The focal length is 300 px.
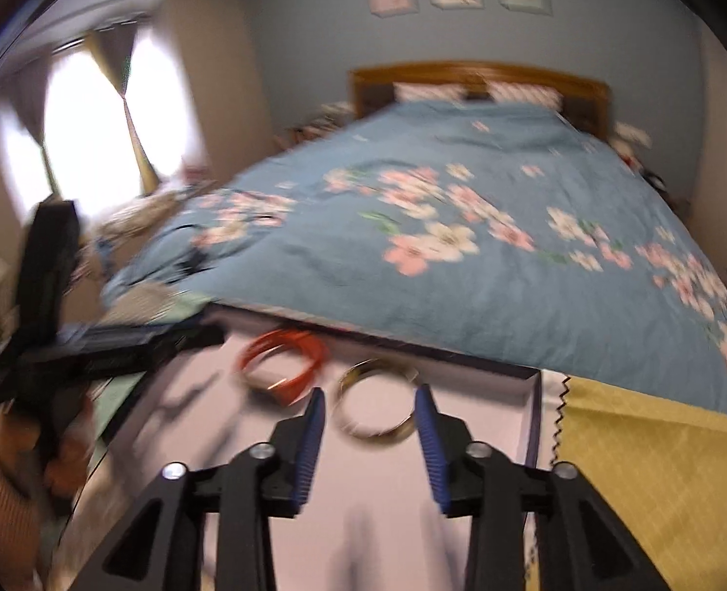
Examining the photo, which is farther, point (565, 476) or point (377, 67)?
point (377, 67)

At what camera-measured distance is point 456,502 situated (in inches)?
2.29

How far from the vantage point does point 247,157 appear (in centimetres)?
236.6

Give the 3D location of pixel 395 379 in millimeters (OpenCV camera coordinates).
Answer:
(23, 60, 210)

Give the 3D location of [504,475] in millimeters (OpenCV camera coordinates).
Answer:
(37, 47, 62)

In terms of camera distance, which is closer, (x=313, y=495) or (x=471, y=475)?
(x=471, y=475)

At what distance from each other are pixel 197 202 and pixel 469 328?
1080 millimetres

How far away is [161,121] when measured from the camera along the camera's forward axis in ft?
5.78

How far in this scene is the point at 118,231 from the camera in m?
1.51

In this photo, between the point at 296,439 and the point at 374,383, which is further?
the point at 374,383

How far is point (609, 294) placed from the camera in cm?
34.3

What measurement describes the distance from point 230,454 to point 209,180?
252.1cm

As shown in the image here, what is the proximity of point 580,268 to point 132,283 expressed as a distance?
43.70 inches

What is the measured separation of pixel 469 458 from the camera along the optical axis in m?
0.07

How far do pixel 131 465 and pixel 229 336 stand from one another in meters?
0.16

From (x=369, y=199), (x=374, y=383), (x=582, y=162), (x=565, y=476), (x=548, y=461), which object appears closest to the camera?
(x=565, y=476)

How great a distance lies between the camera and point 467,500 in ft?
0.19

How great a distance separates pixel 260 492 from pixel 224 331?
5.92 inches

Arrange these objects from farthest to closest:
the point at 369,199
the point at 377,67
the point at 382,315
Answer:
the point at 377,67
the point at 369,199
the point at 382,315

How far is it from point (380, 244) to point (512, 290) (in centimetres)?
20.4

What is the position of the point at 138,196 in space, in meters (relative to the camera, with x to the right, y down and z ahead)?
(-1.832, -0.856, 1.842)

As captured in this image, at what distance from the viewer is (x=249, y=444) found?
0.18 m

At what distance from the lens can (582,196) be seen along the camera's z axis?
2.116 ft
